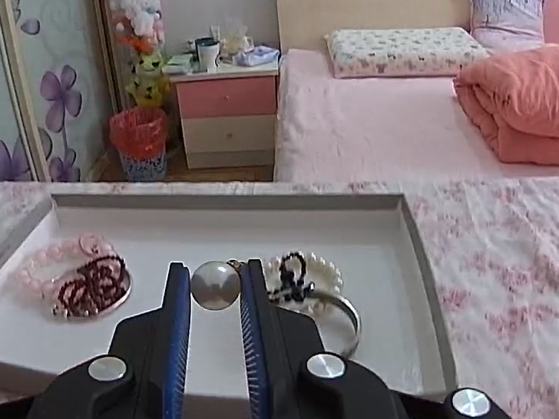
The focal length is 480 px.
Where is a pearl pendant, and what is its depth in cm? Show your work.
Pixel: (215, 284)
Edge pixels: (213, 310), (215, 261)
Span in pixels = sqrt((215 - 213)**2 + (310 - 261)**2) = 49 px
Actual span ~ 1.4 cm
Depth = focal length * actual span / span in pixels = 480 * 1.4 / 49 = 13.7 cm
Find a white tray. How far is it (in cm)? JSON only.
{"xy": [425, 265], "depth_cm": 29.4}
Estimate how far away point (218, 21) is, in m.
2.257
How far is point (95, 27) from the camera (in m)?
2.234
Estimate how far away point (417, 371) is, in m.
0.245
